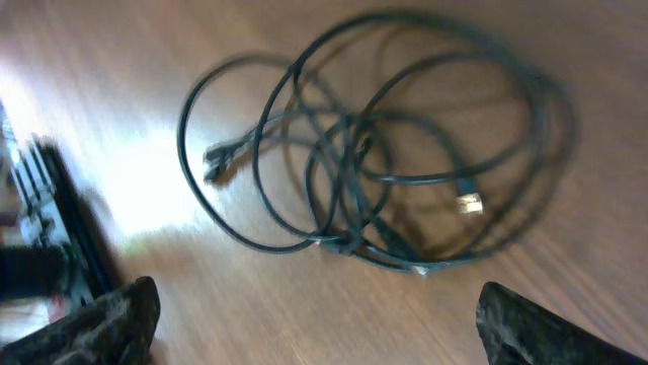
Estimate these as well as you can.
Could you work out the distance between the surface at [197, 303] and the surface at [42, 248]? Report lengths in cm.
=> 18.0
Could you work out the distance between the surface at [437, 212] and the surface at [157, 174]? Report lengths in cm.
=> 30.8
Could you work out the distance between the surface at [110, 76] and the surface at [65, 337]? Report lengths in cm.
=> 48.3
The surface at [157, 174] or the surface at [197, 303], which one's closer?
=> surface at [197, 303]
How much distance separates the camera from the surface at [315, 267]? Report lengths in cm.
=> 28.6
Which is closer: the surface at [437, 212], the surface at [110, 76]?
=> surface at [437, 212]
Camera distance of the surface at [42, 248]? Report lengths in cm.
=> 34.3
